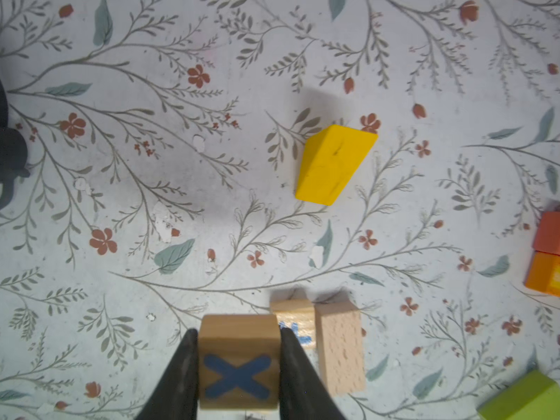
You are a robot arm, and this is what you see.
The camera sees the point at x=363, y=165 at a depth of 189 millimeters.
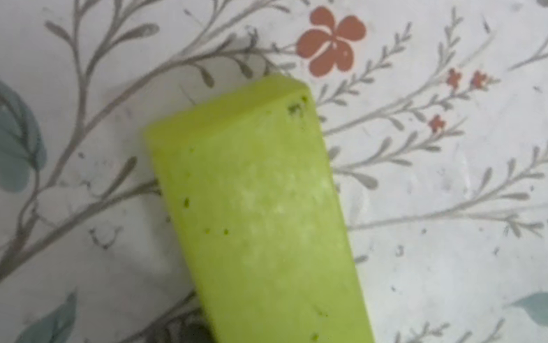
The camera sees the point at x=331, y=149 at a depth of 106 millimeters.
